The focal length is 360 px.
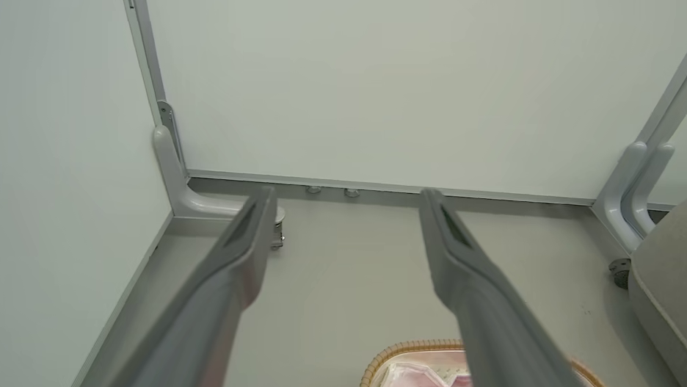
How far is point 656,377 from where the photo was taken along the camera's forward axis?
0.589 m

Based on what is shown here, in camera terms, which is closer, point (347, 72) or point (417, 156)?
point (347, 72)

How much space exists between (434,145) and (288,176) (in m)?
0.315

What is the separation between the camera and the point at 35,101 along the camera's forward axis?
0.326 meters

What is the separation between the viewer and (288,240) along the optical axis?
75.1 centimetres

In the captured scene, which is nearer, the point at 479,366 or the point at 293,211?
the point at 479,366

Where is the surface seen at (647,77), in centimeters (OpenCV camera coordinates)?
(56.9, -21.6, 65.0)

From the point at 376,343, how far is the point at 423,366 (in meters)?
0.151

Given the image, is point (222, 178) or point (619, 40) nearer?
point (619, 40)

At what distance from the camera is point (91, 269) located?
442 millimetres

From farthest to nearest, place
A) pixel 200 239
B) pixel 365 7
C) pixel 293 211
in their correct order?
1. pixel 293 211
2. pixel 200 239
3. pixel 365 7

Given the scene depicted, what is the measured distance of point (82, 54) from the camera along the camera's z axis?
15.08 inches

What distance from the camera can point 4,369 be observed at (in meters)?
0.318

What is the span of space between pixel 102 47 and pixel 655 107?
3.109 feet

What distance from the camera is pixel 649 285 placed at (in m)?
0.579

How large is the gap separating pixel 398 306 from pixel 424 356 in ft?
0.678

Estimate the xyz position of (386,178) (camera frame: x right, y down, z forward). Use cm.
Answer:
(9.5, -3.3, 78.6)

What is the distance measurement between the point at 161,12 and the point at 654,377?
1.019 metres

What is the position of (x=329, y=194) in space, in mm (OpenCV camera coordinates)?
(-34, 2, 877)

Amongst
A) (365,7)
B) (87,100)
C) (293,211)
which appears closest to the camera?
(87,100)

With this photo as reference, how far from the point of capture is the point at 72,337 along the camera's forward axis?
41.4cm

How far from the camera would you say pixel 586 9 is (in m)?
0.575

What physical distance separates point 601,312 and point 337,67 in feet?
2.219
